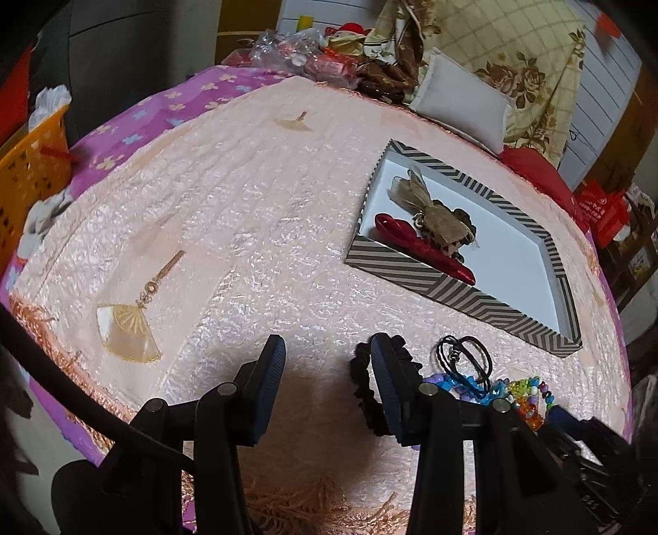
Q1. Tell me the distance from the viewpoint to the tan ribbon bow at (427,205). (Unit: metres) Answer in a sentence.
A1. The scene depth at the tan ribbon bow at (427,205) is 0.254 m.

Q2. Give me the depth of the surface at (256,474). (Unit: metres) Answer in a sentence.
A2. The distance between the lens and the surface at (256,474) is 0.114 m.

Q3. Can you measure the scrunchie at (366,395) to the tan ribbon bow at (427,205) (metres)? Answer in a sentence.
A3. The distance of the scrunchie at (366,395) from the tan ribbon bow at (427,205) is about 0.203 m.

